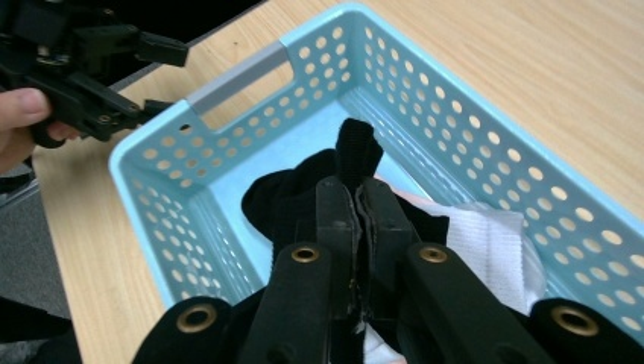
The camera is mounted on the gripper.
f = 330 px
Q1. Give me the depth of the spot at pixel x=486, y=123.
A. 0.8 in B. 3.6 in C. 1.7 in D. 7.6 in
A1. D.

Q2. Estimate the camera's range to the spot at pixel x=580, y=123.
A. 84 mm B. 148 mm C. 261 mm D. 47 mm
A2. C.

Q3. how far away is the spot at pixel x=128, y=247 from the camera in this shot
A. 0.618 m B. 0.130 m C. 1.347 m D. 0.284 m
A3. D.

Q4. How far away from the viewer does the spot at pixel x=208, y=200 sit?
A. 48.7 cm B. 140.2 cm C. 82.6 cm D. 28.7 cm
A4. D.

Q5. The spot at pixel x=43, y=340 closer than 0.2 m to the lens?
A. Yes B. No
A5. B.

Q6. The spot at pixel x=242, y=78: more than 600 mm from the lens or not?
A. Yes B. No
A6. B.

